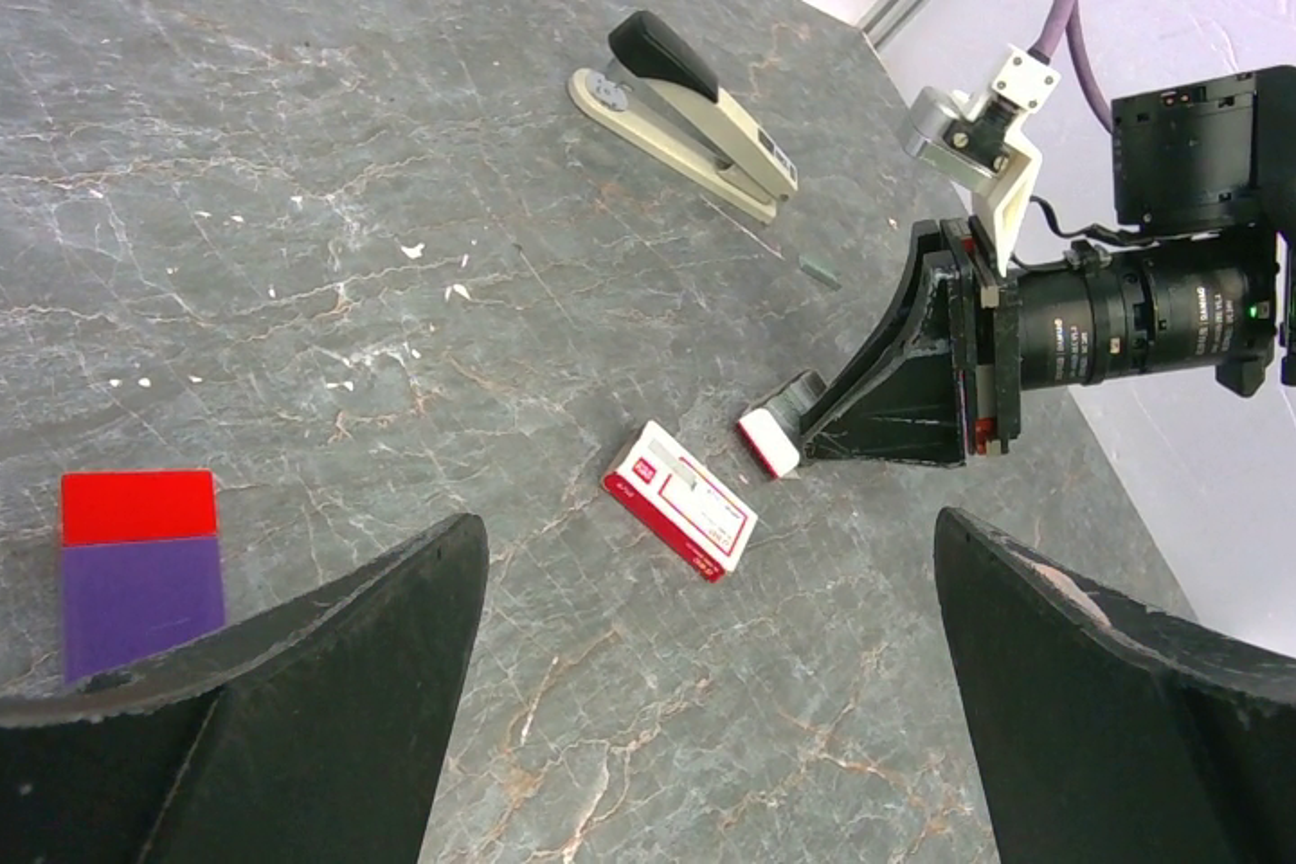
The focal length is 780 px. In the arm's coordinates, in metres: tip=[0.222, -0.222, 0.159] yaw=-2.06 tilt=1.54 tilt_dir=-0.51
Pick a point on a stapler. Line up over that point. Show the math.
Stapler: pixel (656, 98)
Going straight down, the gripper lands at: (426, 725)
Offset right in the image ≈ 0.050 m
Offset up in the image ≈ 0.385 m
Image right, in the arm's axes = (cos(yaw), sin(yaw)) = (cos(-2.06), sin(-2.06)) = (-0.470, -0.883)
Image up, in the arm's axes = (-sin(yaw), cos(yaw)) = (0.883, -0.470)
Move = offset right × image right + offset up × image up = 0.050 × (-0.470, -0.883) + 0.385 × (0.883, -0.470) = (0.316, -0.225) m
Goal = tip + move = (0.222, -0.222) + (0.316, -0.225) = (0.538, -0.447) m
Length of the move = √(0.316² + (-0.225)²) = 0.388 m
Lined up before the move (within 0.02 m)? 0.388 ≥ 0.02, so no
